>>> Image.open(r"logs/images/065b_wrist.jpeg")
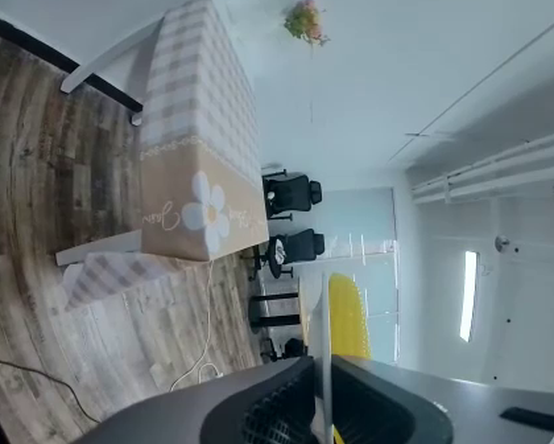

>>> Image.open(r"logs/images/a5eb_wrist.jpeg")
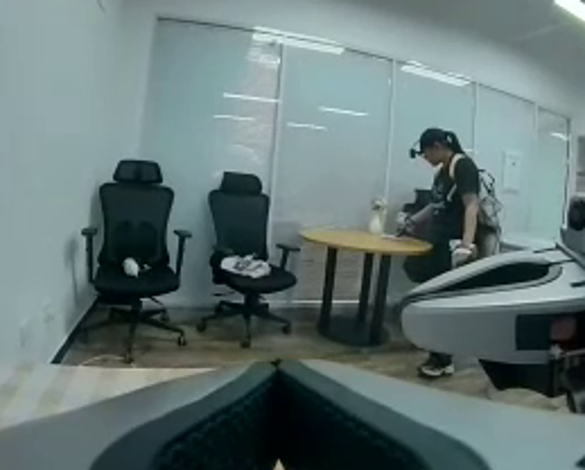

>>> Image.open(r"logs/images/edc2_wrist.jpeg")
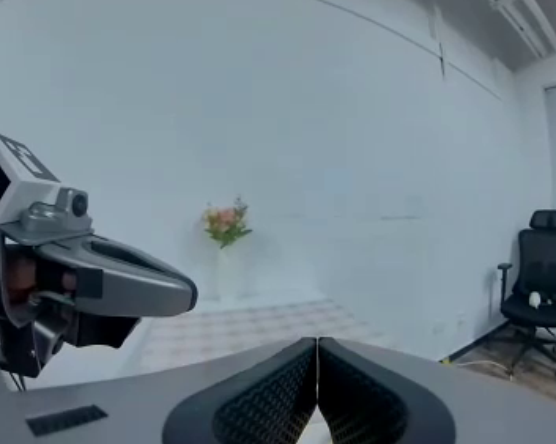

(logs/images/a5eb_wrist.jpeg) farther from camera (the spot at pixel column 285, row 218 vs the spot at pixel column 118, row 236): The spot at pixel column 285, row 218
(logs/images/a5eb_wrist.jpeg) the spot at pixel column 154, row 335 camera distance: 215cm
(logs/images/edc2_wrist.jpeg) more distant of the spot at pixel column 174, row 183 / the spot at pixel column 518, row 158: The spot at pixel column 518, row 158
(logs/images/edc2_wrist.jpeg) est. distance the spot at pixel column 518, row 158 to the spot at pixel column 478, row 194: 91cm
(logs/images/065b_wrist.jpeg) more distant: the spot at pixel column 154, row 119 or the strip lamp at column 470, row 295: The strip lamp at column 470, row 295
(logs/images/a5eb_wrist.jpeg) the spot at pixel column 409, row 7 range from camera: 284cm
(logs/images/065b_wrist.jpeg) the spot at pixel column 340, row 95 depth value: 124cm
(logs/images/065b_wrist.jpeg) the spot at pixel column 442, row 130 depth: 154cm
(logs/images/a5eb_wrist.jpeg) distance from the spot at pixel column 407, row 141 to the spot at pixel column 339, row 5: 140cm
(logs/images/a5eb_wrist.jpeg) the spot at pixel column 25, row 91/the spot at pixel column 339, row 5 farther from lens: The spot at pixel column 339, row 5
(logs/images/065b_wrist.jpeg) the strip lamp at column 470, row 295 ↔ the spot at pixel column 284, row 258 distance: 252cm
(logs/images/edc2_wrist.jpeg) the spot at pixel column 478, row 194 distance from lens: 127cm
